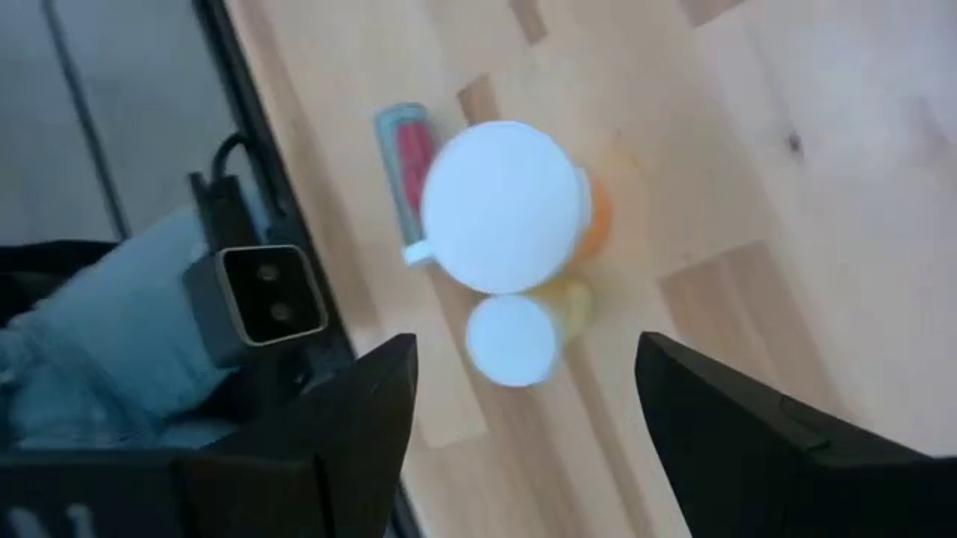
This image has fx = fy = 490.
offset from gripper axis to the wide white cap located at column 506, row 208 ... 5 millimeters left and 26 millimeters up
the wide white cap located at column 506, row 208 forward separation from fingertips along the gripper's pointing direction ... 28 millimeters
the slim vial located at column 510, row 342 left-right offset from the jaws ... 3 millimeters left
